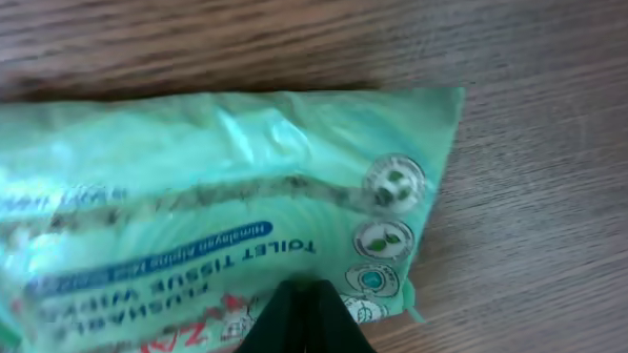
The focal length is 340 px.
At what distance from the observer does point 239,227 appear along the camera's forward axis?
0.283ft

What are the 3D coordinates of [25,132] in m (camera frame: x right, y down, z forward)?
(-0.060, -0.009, 0.069)

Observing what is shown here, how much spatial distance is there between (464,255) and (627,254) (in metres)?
0.091

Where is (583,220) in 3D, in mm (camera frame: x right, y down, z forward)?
(114, 19, 145)

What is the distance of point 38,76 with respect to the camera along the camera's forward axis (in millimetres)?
79

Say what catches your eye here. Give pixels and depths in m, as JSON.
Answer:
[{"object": "wipes pack", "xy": [214, 228], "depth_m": 0.084}]

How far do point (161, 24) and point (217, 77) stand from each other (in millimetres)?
17

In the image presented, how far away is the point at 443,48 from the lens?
10.0 centimetres

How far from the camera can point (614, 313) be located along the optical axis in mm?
180

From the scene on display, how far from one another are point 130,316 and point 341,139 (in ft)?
0.230

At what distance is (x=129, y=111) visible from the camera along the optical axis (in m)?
0.074

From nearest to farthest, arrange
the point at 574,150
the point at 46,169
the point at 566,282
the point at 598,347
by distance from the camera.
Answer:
the point at 46,169, the point at 574,150, the point at 566,282, the point at 598,347

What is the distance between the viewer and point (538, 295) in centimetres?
15.8

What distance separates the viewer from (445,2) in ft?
0.313

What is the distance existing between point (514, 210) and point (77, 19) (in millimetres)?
153

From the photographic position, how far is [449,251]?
0.438 feet

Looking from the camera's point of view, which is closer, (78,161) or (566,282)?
(78,161)

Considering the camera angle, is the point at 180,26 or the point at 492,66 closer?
the point at 180,26
